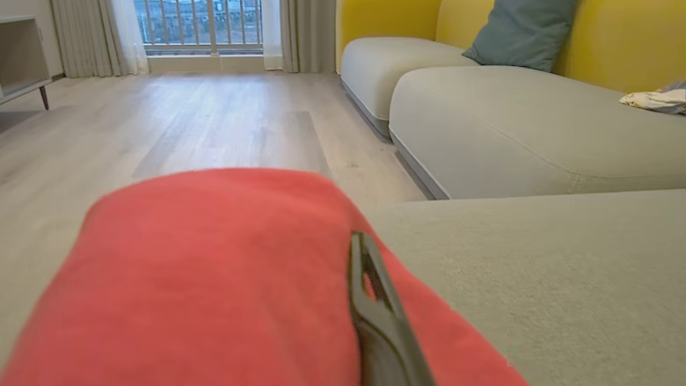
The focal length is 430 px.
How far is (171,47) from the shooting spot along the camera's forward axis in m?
3.532

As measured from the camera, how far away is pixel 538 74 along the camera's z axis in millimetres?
1433

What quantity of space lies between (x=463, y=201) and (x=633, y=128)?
1.853 feet

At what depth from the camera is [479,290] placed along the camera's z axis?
38.0cm

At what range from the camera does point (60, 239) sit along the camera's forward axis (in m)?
1.154

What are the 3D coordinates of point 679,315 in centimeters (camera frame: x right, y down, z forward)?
(26.3, 9.6, 34.5)

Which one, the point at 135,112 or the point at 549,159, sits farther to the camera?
the point at 135,112

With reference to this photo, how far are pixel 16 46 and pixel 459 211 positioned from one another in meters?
2.466

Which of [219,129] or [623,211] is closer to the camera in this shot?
[623,211]

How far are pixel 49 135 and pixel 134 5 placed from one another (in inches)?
69.46

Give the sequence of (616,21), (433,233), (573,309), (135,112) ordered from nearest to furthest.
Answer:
(573,309) < (433,233) < (616,21) < (135,112)

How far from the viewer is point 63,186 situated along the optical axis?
1461 millimetres

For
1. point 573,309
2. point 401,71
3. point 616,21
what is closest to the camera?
point 573,309

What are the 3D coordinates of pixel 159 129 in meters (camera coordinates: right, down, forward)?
(-0.877, -0.302, 2.069)

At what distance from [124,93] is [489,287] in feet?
9.799

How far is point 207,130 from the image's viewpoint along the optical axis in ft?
6.798

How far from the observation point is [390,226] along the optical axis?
0.492 metres

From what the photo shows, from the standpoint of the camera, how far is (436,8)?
2742 mm

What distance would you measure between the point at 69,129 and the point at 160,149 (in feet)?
2.050

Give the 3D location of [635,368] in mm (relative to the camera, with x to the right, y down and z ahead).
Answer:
(197, 119, 299)

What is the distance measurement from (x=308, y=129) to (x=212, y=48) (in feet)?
6.424

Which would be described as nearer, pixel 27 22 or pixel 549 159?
pixel 549 159

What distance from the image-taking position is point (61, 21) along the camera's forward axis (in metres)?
3.114
